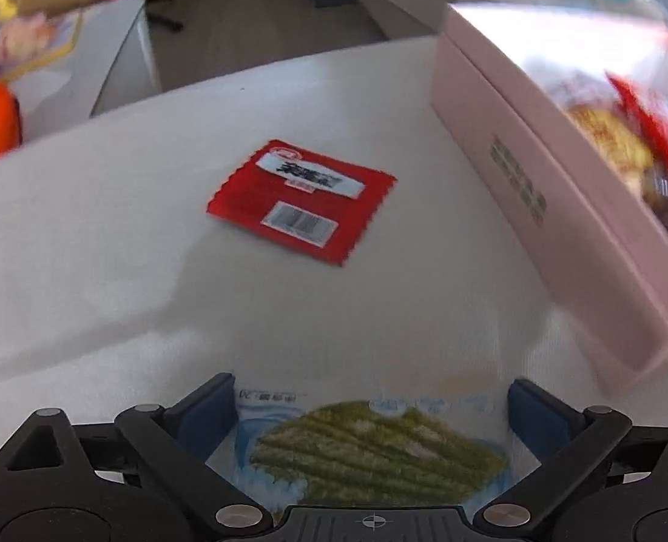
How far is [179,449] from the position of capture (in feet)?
0.254

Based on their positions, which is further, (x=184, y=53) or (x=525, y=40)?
(x=184, y=53)

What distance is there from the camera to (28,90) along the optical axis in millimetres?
557

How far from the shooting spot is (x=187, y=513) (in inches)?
2.48

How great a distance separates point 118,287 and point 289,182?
0.094 meters

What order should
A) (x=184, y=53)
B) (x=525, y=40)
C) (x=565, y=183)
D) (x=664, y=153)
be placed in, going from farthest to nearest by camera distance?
(x=184, y=53)
(x=525, y=40)
(x=664, y=153)
(x=565, y=183)

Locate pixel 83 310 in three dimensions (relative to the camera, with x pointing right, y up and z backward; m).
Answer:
(-0.111, -0.017, -0.178)

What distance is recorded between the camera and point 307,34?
1490mm

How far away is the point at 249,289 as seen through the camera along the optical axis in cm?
18.2

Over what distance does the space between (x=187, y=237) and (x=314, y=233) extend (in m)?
0.059

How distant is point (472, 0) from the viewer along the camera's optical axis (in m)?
0.720

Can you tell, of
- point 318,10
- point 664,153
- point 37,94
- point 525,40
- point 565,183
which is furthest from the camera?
point 318,10

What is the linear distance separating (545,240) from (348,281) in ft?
0.269

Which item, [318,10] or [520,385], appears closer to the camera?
[520,385]

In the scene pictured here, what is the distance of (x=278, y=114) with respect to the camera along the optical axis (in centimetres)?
25.3

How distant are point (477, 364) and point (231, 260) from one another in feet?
0.356

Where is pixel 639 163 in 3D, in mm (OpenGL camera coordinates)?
(138, 50, -169)

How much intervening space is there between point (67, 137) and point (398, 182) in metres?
0.219

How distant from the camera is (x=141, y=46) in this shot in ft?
2.515

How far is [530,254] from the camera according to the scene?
183mm

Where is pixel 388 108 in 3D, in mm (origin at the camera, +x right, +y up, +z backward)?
(31, 96, -255)

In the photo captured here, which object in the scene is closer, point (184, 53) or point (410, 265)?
point (410, 265)

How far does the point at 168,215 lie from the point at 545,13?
0.235 meters
